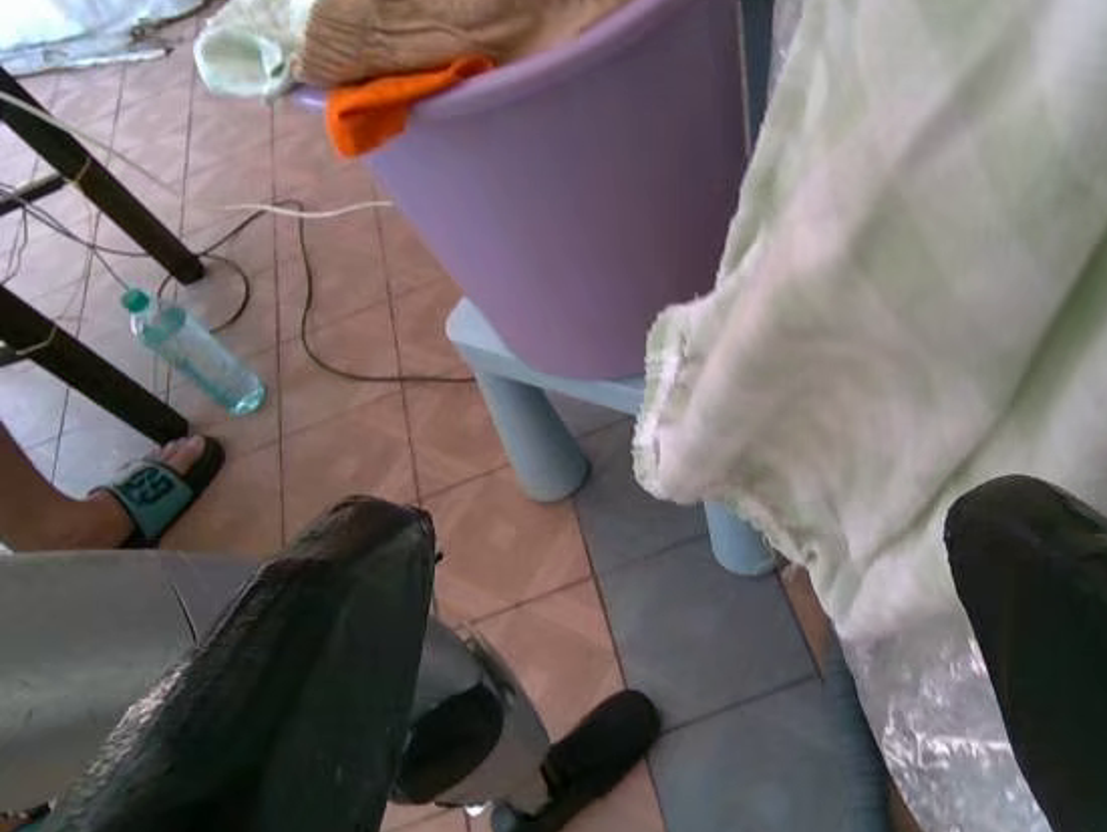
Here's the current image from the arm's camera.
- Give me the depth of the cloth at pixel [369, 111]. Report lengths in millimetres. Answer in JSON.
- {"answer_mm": 414}
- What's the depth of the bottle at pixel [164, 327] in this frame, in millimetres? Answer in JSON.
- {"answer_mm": 1073}
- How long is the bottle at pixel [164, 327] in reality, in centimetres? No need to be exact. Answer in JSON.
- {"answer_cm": 23}
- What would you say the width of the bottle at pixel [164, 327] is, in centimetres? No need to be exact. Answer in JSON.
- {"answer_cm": 7}
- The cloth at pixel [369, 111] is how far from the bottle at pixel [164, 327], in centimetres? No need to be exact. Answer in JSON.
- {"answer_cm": 82}
